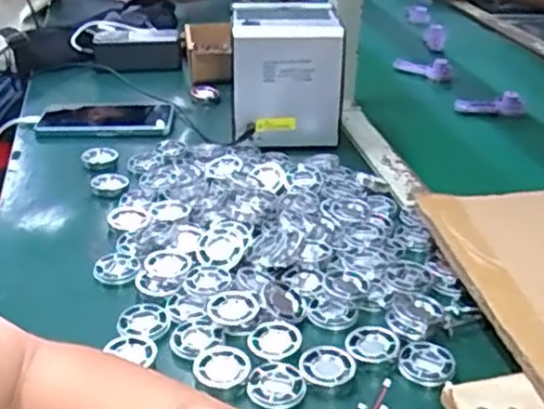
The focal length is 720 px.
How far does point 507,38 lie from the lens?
136.5 cm

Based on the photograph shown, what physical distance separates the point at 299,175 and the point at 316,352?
25.6 centimetres

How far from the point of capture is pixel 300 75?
31.69 inches

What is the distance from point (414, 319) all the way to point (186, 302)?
0.587ft

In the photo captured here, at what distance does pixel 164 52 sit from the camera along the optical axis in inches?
43.08

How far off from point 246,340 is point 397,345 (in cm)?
11.2

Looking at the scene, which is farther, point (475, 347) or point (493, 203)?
point (493, 203)

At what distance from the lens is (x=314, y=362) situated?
0.526 metres

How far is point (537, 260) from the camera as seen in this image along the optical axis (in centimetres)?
59.3

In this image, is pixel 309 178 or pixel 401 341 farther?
pixel 309 178

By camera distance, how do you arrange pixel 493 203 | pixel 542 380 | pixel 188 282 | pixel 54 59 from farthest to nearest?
pixel 54 59 → pixel 493 203 → pixel 188 282 → pixel 542 380

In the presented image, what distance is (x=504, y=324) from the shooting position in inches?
20.90

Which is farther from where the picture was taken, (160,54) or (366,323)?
(160,54)

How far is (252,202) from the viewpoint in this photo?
2.237 feet

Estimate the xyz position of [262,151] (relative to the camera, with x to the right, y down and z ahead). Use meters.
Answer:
(-0.011, -0.060, 0.817)

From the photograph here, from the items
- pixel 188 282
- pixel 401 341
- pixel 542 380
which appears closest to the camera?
pixel 542 380

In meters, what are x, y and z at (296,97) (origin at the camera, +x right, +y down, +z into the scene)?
(0.028, -0.123, 0.820)

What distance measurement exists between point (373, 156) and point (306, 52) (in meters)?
0.154

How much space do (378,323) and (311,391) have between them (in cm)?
8.3

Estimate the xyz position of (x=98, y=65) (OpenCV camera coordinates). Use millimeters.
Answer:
(-257, -206, 1056)

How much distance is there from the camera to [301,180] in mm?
738

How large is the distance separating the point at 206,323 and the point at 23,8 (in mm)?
1024

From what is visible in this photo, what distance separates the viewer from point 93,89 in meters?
1.060
